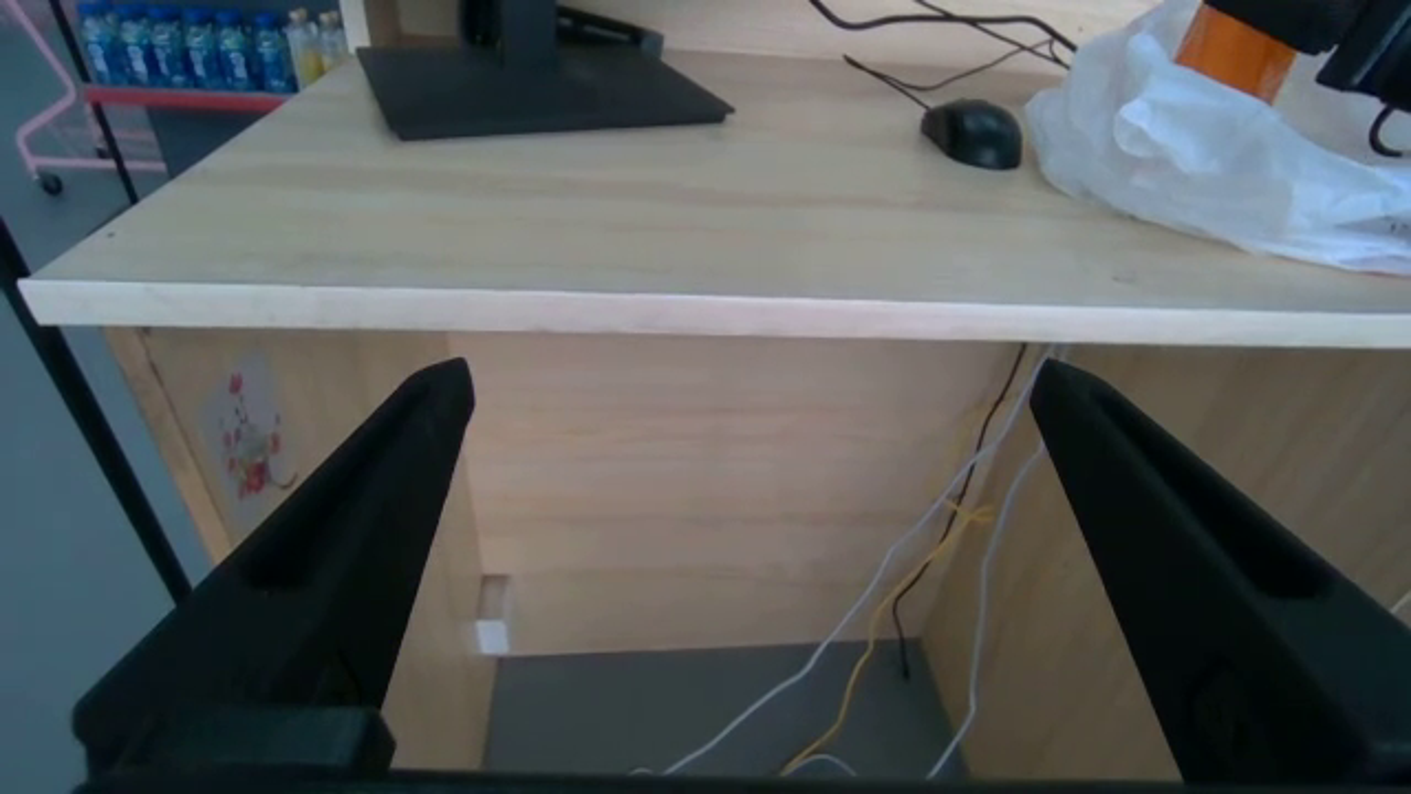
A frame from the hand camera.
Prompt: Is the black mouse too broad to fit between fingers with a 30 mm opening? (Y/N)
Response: Y

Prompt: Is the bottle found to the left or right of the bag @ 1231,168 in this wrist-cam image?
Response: left

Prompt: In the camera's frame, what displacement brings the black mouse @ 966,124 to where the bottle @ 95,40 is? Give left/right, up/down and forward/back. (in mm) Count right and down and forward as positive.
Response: [-1330, -535, 902]

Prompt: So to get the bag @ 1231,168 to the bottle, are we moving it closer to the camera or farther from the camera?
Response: farther

